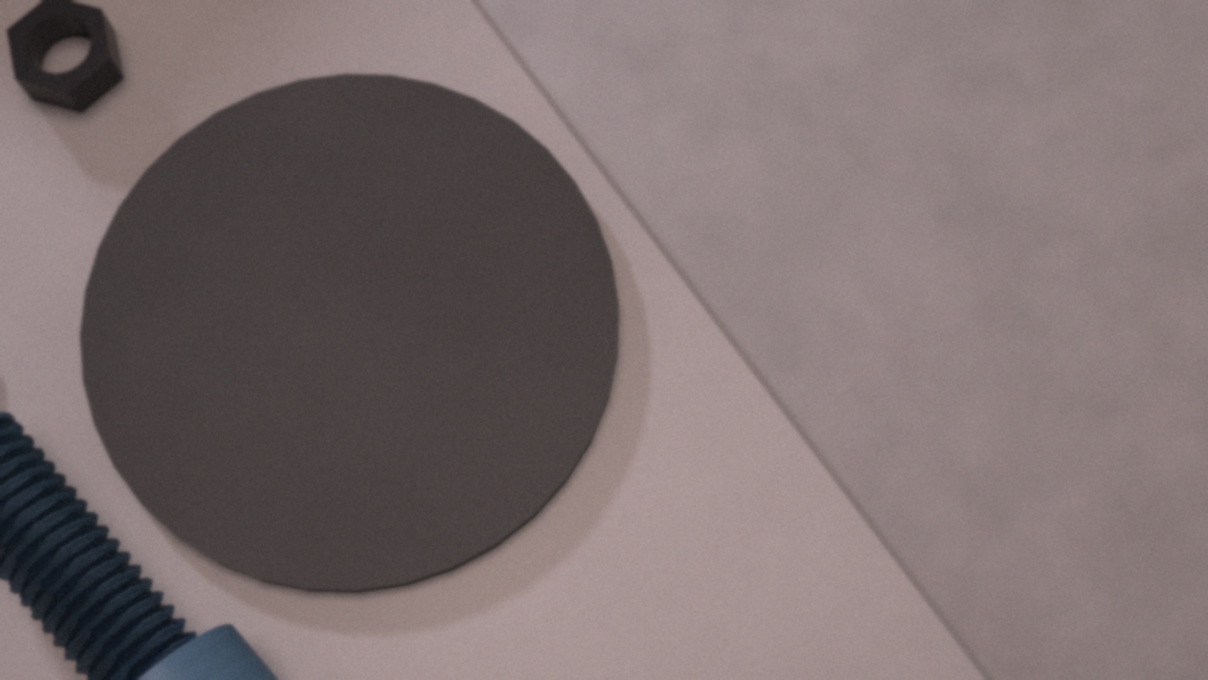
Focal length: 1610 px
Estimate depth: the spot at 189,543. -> 30.0 centimetres
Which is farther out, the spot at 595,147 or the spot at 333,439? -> the spot at 595,147
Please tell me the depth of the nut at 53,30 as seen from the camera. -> 32.7 centimetres
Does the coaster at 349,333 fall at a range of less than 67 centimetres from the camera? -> yes
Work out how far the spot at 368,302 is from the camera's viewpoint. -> 31.3 centimetres
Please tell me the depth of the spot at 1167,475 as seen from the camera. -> 94.3 centimetres
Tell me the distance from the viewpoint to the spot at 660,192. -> 98.6 centimetres
